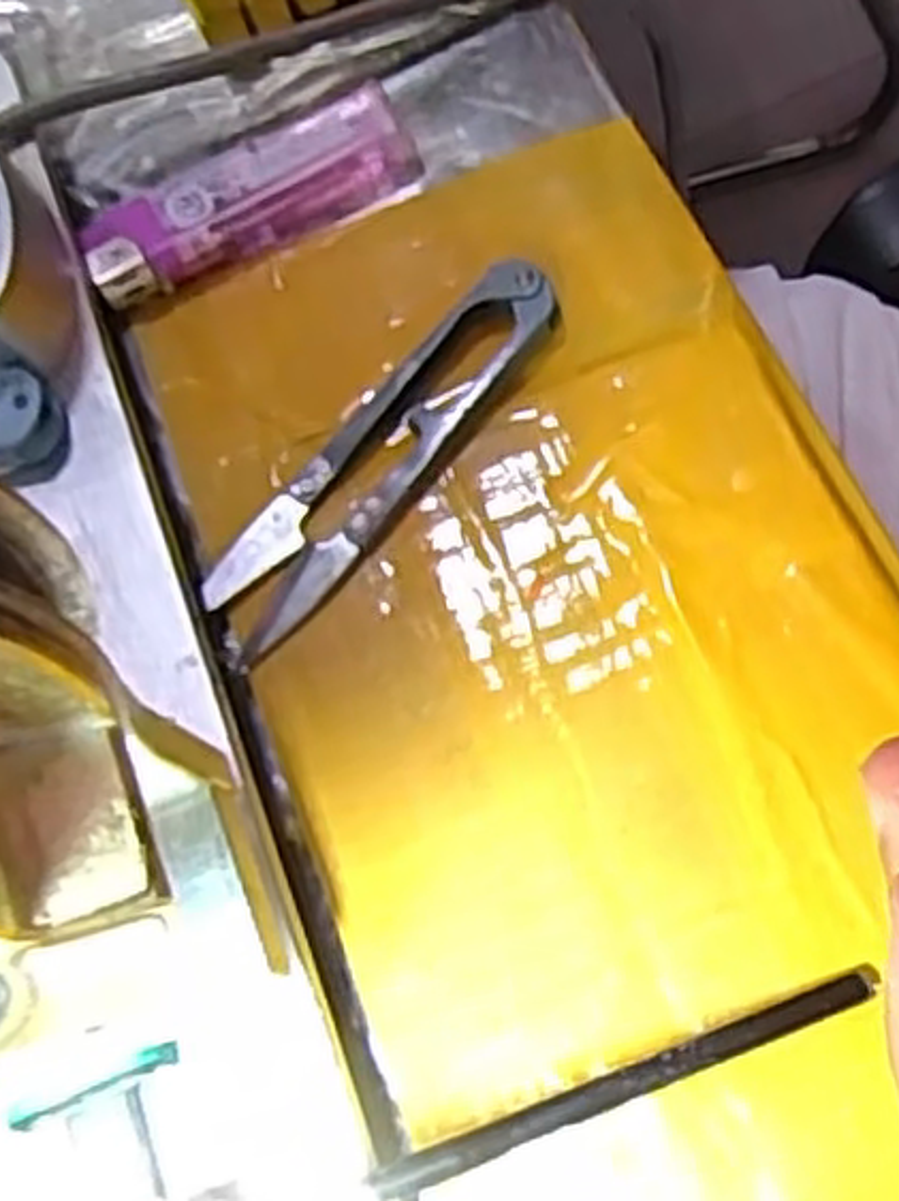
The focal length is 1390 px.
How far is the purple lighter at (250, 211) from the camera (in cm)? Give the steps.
Edges: (88, 272), (405, 130)
True size ≈ 7.9 cm
Size in the image = √((405 - 88)² + (272 - 130)²) = 347 px
Distance from the camera = focal length · true size / size in the image = 1390 · 7.9 / 347 = 31.6 cm
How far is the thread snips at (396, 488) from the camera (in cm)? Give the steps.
Edges: (557, 296), (229, 653)
True size ≈ 10.1 cm
Size in the image = √((557 - 229)² + (653 - 296)²) = 485 px
Distance from the camera = focal length · true size / size in the image = 1390 · 10.1 / 485 = 28.9 cm
